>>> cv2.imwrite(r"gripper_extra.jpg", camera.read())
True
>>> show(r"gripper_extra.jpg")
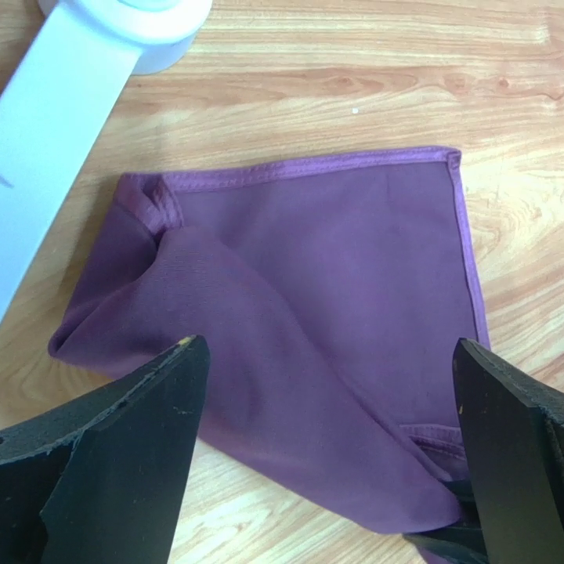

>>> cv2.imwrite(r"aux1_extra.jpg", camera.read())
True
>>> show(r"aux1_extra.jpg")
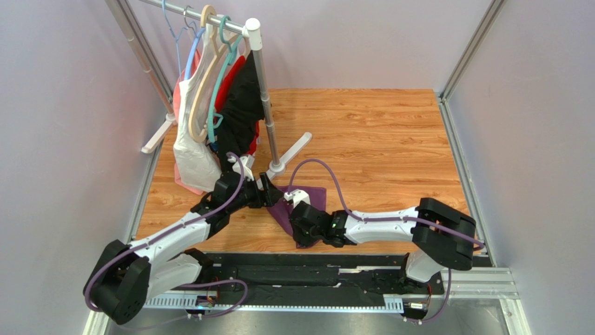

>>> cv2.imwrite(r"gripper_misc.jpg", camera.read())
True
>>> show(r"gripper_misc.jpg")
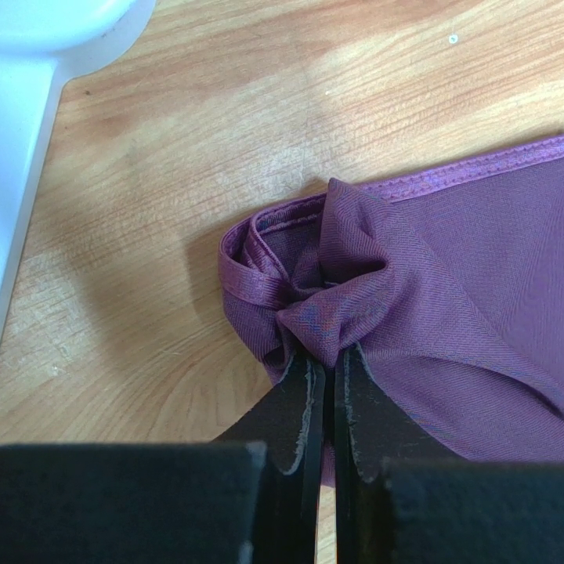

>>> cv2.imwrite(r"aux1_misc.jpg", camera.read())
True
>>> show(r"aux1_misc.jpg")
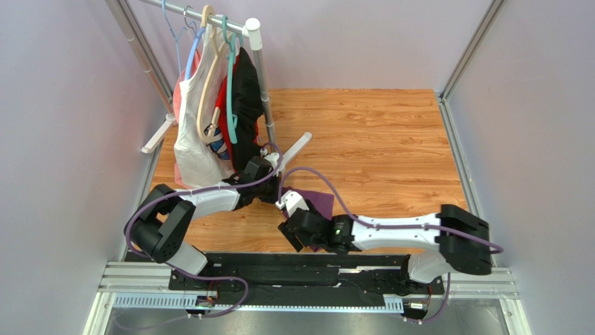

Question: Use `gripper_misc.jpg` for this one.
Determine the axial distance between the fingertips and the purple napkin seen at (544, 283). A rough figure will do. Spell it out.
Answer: Forty-four millimetres.

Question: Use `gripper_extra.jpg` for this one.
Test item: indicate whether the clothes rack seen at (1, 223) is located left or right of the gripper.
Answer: Left.

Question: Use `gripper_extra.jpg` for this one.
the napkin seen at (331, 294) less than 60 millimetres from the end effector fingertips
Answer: No.

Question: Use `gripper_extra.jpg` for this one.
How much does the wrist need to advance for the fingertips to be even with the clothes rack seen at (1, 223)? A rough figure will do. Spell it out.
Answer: Thirty-three millimetres.

